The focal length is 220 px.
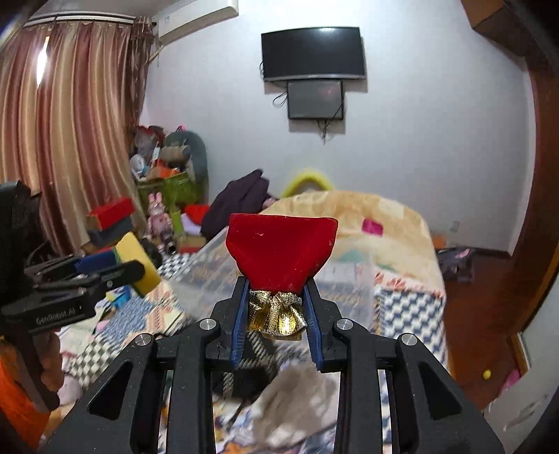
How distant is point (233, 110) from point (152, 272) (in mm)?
1712

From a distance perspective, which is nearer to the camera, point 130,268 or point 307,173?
point 130,268

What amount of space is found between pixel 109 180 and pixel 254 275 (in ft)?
6.326

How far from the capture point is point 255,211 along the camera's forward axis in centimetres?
96.6

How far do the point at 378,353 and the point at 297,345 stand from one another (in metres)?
0.200

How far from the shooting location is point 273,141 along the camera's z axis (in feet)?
5.123

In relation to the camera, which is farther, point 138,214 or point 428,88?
point 138,214

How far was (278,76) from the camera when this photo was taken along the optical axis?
49.28 inches

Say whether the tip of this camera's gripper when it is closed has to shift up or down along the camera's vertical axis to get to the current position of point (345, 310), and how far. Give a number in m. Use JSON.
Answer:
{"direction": "down", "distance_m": 0.079}

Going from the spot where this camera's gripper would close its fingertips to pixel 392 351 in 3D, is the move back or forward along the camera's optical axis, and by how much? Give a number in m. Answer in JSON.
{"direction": "back", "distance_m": 0.064}

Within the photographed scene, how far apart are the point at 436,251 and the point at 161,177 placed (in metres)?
2.028

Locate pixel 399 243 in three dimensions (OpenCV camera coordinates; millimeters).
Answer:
(438, 41, 659)

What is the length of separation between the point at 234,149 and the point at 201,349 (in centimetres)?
179.9

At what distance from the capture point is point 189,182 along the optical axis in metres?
1.696

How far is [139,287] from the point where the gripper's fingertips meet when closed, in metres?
0.126

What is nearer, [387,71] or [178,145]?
[387,71]

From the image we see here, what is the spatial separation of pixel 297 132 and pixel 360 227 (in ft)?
3.393

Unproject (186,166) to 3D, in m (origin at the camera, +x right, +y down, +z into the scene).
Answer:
(-0.738, -0.561, 1.686)

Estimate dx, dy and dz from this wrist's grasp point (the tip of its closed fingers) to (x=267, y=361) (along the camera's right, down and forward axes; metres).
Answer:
(-0.007, 0.107, 0.079)

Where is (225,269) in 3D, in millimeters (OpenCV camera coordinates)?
(-88, 69, 388)

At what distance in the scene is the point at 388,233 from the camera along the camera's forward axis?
71.0cm

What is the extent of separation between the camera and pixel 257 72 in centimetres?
133.5

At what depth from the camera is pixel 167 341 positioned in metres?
0.071

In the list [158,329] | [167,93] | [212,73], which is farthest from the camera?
[167,93]

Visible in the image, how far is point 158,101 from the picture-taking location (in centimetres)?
166.2

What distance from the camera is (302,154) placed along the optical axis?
1.540 metres

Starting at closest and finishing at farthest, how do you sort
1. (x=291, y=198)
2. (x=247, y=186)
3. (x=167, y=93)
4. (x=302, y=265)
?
(x=302, y=265) < (x=291, y=198) < (x=247, y=186) < (x=167, y=93)
